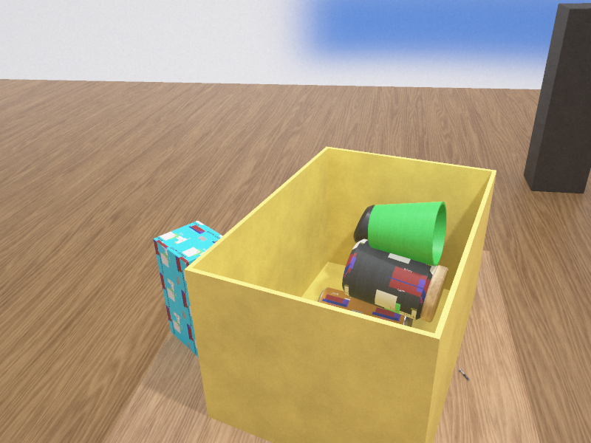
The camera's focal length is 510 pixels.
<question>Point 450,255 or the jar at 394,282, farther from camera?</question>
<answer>point 450,255</answer>
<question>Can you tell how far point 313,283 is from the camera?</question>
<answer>86.7 centimetres</answer>
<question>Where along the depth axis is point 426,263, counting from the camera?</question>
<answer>64.5 centimetres</answer>
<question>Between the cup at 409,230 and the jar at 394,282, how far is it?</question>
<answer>7.6 centimetres</answer>
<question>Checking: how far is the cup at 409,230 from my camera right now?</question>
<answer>63.0 centimetres</answer>
